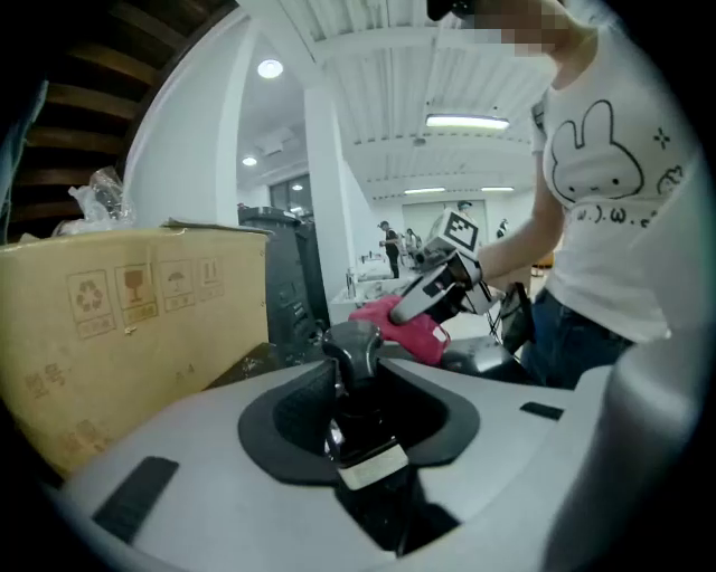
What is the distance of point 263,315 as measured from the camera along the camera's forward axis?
384 millimetres

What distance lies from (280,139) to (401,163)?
2548 mm

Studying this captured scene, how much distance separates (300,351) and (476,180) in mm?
5409

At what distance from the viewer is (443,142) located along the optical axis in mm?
2348

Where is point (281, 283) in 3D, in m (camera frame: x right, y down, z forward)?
(-0.414, 0.014, 0.907)

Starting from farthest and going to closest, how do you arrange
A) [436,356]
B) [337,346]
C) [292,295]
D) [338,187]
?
[338,187] → [292,295] → [436,356] → [337,346]

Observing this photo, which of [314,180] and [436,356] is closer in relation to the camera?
[436,356]

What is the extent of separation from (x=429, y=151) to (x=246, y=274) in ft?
12.545

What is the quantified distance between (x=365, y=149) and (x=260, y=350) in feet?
11.119

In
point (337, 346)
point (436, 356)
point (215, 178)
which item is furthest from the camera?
point (215, 178)

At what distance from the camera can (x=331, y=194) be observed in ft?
3.872

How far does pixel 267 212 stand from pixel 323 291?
80.8cm

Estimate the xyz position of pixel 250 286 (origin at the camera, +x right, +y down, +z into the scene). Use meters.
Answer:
(-0.228, 0.013, 0.333)

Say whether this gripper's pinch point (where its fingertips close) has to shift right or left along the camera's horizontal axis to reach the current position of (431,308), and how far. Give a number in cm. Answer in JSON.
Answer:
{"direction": "right", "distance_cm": 10.9}

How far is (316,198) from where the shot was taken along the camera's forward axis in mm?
1207

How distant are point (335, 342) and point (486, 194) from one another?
229.60 inches

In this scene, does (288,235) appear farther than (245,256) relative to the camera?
Yes

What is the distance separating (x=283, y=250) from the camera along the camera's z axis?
957 millimetres

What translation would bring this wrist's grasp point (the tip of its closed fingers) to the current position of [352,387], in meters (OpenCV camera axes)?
(-0.009, 0.012, -0.017)

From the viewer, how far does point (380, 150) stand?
103.25 inches

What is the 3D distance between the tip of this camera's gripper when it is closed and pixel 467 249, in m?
0.200

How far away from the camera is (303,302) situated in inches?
44.18

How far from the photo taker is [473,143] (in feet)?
7.382

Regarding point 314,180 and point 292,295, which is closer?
point 292,295

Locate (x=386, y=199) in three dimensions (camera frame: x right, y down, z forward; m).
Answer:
(0.872, -2.242, 4.334)

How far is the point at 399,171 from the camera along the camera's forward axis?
3396mm

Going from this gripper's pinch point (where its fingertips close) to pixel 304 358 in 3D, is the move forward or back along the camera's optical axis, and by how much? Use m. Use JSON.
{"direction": "forward", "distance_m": 0.187}
